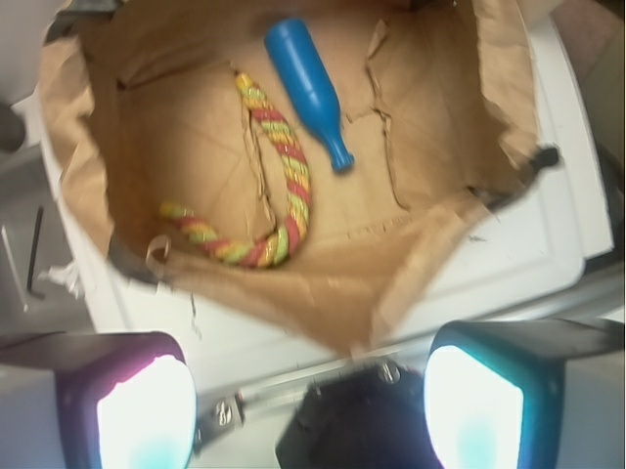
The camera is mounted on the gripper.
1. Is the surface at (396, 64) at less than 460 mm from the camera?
Yes
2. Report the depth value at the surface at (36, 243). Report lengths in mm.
276 mm
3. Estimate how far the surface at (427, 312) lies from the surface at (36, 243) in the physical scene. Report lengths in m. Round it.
0.35 m
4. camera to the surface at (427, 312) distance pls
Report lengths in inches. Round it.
10 in
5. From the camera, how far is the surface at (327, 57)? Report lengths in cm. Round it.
25 cm
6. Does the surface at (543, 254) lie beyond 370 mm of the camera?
No
